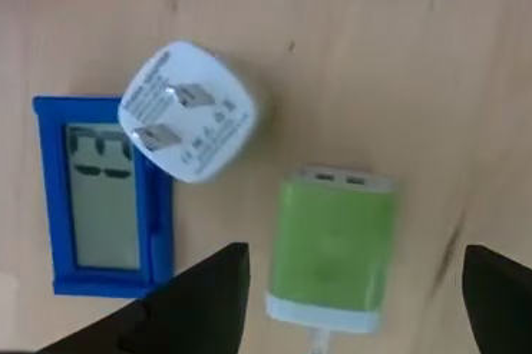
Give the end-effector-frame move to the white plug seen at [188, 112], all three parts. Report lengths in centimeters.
Roughly 4.0 cm left, 3.3 cm up and 1.4 cm forward.
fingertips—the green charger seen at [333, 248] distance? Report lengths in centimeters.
Close to 1.6 cm.
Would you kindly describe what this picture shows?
A white plug-in adapter, a blue-framed device with a grey display and a green and white device with two ports lie on a light wooden surface, with dark gripper fingers at the bottom and right edges.
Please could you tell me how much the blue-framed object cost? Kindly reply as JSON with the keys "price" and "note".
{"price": null, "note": "The price can't be told from the photo."}
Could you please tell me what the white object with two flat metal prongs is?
It is a plug-in power adapter.
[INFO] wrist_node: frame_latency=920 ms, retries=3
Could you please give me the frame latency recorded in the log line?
It is 920 ms.
